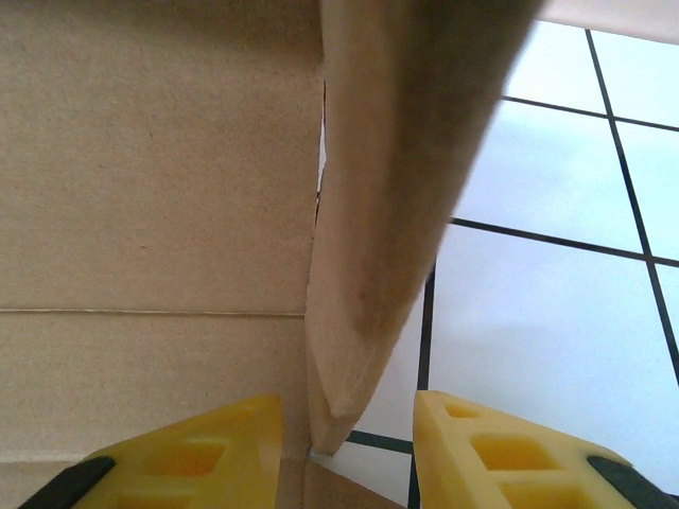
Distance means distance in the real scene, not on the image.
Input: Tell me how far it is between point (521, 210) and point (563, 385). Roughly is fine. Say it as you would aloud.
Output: Eighty-three millimetres
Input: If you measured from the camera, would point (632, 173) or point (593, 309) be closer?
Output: Point (593, 309)
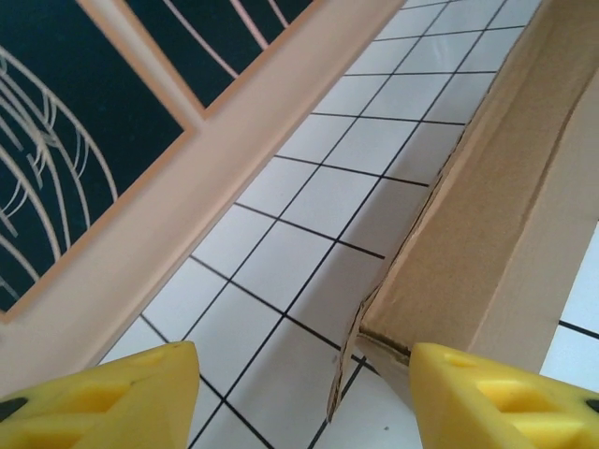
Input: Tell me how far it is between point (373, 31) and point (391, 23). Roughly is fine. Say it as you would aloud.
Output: Thirty-four millimetres
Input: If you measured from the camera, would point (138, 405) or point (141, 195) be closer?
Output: Point (138, 405)
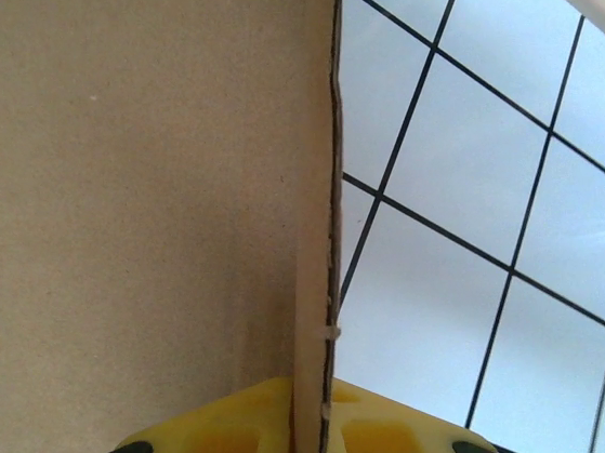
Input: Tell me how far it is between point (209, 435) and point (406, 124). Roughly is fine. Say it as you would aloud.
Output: Two hundred ten millimetres
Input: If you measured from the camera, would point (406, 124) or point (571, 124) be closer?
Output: Point (406, 124)
